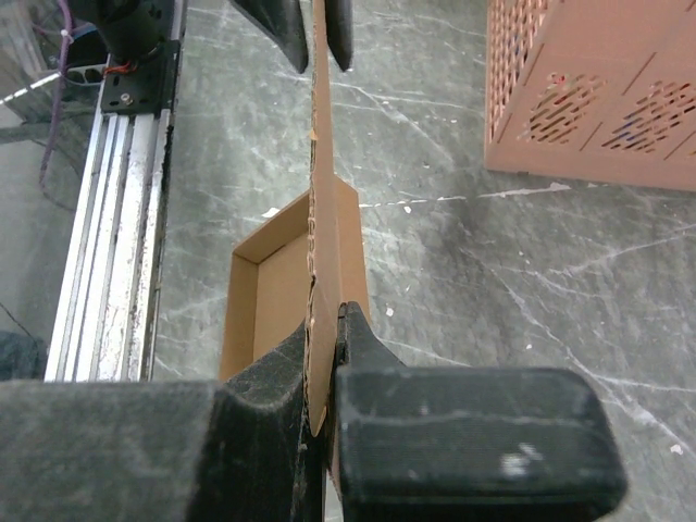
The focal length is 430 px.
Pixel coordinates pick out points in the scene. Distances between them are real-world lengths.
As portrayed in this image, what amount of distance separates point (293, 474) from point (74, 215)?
19.66 inches

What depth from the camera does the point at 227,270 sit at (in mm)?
427

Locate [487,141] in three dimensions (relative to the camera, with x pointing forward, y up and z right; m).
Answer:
(0.468, 0.127, 0.144)

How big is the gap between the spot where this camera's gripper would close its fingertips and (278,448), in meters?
0.10

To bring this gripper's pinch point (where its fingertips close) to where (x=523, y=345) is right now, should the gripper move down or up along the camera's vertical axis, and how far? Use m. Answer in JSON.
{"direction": "down", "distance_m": 0.064}

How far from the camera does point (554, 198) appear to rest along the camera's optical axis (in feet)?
1.48

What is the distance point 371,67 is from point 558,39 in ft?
0.84

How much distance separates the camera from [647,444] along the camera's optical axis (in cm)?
35.9

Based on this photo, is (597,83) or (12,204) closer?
(597,83)

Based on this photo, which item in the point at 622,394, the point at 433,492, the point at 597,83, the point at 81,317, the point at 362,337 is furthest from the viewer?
the point at 81,317

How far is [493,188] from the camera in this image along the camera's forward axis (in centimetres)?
45.6

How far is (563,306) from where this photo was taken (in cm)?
40.6

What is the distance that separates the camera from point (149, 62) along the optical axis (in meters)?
0.52

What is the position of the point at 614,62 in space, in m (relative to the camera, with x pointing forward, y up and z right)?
(0.325, 0.150, 0.199)

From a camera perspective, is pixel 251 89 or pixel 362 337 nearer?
pixel 362 337

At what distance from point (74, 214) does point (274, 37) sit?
13.73 inches

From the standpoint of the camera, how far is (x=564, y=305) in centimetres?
40.6

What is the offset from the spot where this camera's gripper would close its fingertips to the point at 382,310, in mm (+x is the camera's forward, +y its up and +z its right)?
(258, -33, 28)

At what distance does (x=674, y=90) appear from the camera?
33.7 centimetres

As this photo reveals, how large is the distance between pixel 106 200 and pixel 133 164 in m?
0.05

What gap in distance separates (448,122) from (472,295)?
208mm

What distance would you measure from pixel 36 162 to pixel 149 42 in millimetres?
192

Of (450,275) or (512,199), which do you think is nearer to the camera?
(450,275)

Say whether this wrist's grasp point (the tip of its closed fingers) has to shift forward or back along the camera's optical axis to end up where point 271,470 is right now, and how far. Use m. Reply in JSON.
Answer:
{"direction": "back", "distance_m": 0.094}

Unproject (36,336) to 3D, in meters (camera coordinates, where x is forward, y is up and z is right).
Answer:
(0.406, -0.075, -0.307)

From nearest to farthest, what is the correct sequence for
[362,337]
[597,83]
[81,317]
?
1. [362,337]
2. [597,83]
3. [81,317]

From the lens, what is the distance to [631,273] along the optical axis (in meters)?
0.42
